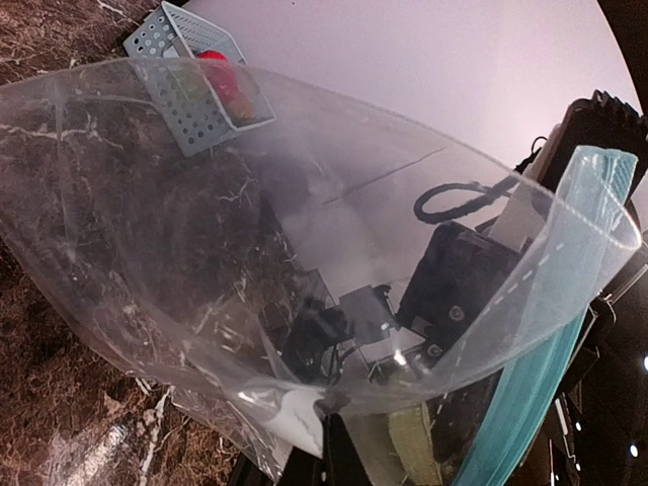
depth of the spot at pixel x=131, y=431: 192 millimetres.
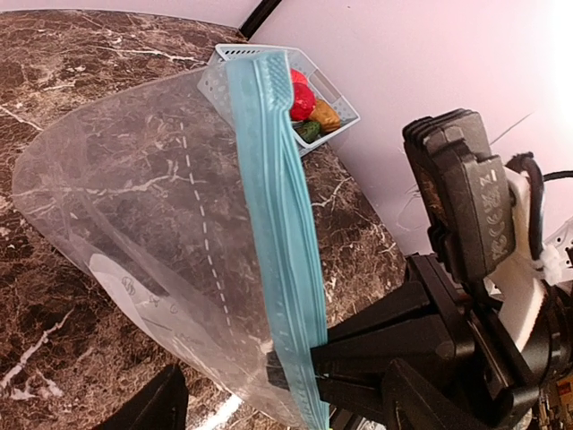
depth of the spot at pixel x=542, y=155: 446 millimetres.
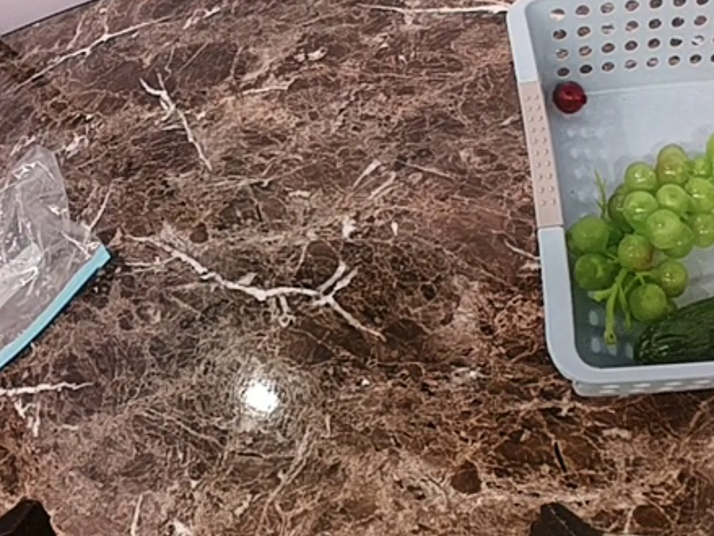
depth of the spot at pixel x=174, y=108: 459 millimetres.
